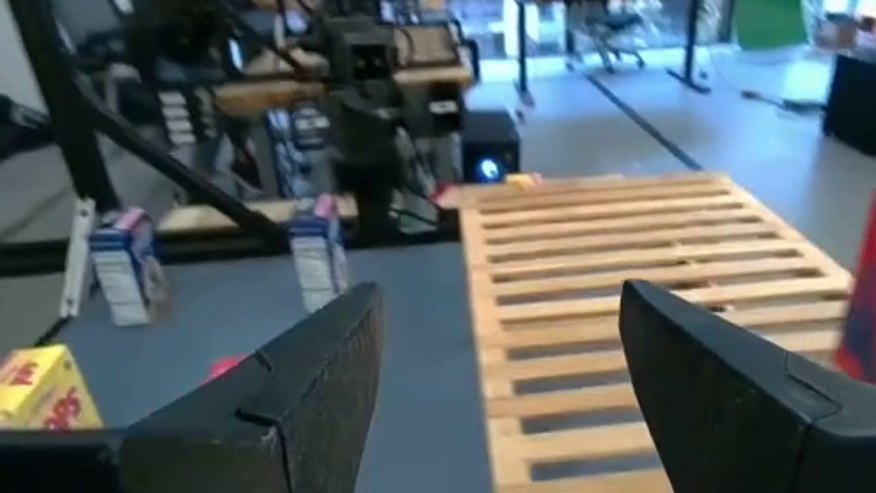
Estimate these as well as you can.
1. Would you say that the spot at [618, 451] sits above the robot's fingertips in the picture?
no
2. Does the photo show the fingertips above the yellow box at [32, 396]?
yes
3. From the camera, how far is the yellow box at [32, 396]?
roughly 39.8 centimetres
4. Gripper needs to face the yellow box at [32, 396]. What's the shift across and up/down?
31.0 centimetres left, then 20.8 centimetres down
